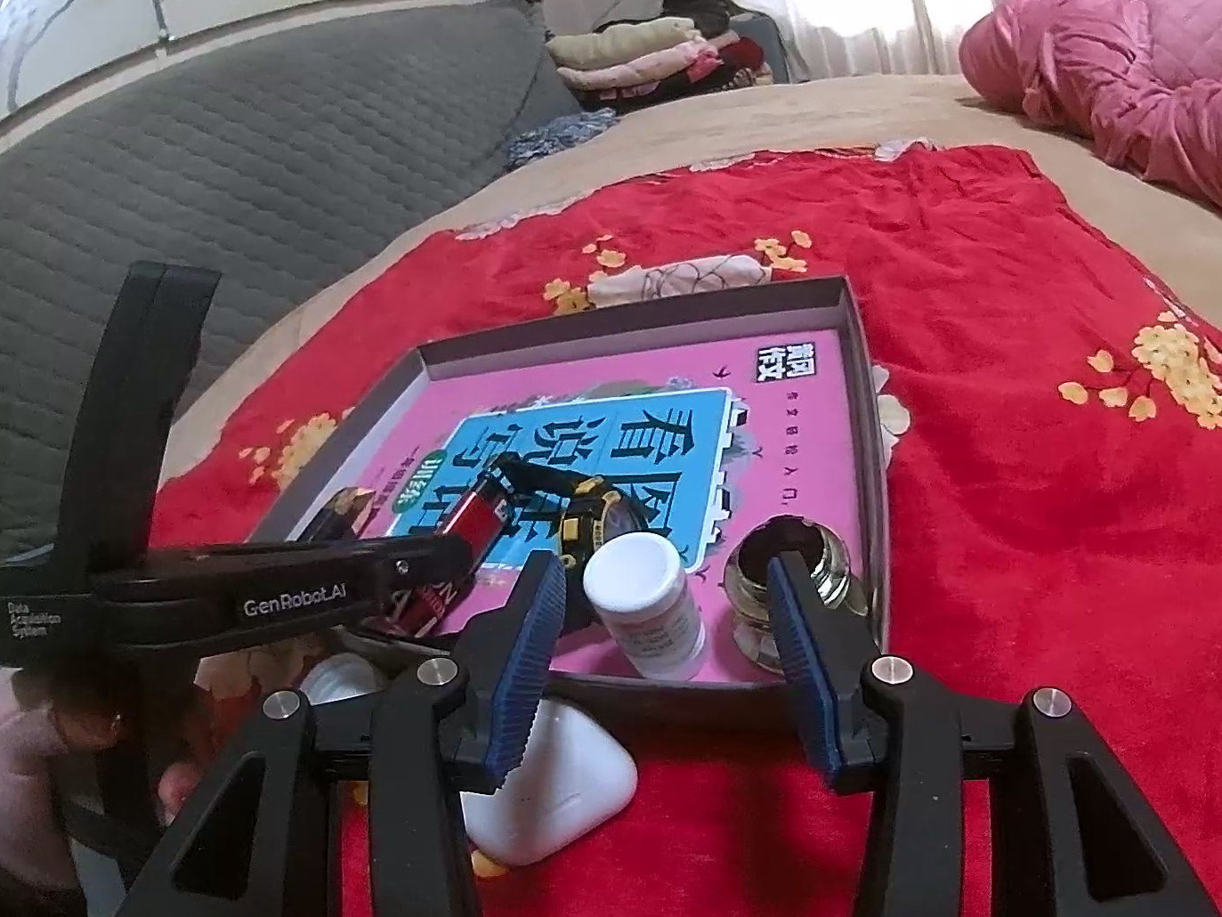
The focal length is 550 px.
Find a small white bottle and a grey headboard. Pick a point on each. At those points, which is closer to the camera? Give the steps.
Small white bottle: pixel (637, 589), depth ≈ 13.5 cm
Grey headboard: pixel (277, 159), depth ≈ 71.3 cm
Depths: 13.5 < 71.3
Answer: small white bottle
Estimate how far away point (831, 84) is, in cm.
126.1
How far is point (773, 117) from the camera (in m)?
0.977
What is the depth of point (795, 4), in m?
2.023
